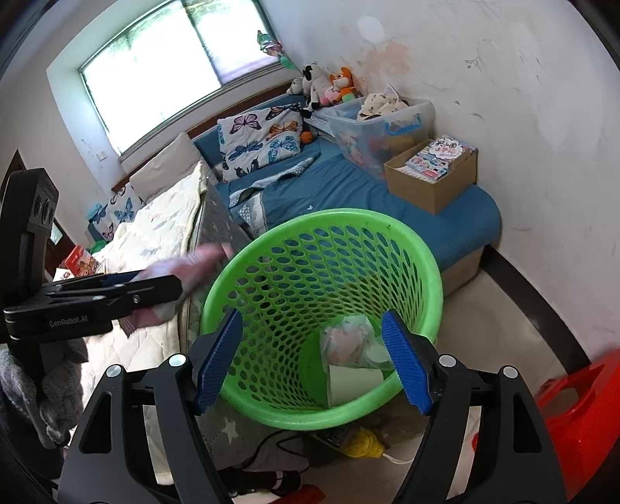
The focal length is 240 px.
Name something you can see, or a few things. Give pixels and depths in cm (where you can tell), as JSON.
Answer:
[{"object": "red stool", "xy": [581, 411]}, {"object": "paper cup", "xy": [353, 384], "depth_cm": 31.1}, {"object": "wrapper", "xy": [194, 268]}, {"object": "crumpled plastic bag", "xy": [349, 341], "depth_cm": 39.5}]

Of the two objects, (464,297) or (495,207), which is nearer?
(495,207)

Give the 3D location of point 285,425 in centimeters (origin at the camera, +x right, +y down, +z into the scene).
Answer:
(-2.1, 13.7, 15.0)

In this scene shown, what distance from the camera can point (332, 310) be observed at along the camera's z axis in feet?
1.47

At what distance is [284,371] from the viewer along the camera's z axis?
0.35 metres

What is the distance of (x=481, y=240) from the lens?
593 mm

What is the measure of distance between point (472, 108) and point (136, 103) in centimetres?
280.3

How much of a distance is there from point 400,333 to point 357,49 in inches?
50.13

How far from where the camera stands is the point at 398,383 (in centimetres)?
14.9

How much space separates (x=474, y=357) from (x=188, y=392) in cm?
84.3

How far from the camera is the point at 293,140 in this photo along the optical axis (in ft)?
4.59

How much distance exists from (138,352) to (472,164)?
35.92 inches

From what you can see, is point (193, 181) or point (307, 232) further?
point (193, 181)

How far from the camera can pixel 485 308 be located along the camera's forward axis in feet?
2.27

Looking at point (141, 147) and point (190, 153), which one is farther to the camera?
point (141, 147)

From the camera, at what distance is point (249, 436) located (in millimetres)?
200

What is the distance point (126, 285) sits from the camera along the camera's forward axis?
0.12 meters

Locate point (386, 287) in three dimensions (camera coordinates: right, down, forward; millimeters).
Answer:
(112, 56, 345)
